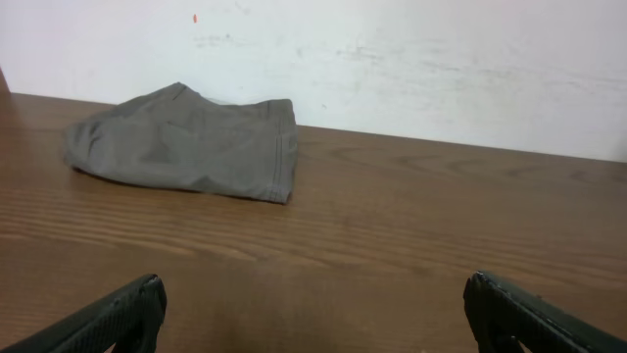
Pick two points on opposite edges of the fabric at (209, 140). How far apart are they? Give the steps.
Real size ~ 28.4 cm
Endpoints: (75, 124), (296, 151)
Size in pixels = sqrt((296 - 75)**2 + (151 - 124)**2) = 223 px
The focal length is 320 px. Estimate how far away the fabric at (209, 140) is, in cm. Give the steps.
Depth = focal length * real size / size in pixels = 320 * 28.4 / 223 = 40.8 cm
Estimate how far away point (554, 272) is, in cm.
35.6
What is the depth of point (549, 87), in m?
0.566
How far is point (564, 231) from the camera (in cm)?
42.6
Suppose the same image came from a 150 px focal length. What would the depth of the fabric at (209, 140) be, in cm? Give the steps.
Depth = focal length * real size / size in pixels = 150 * 28.4 / 223 = 19.1 cm
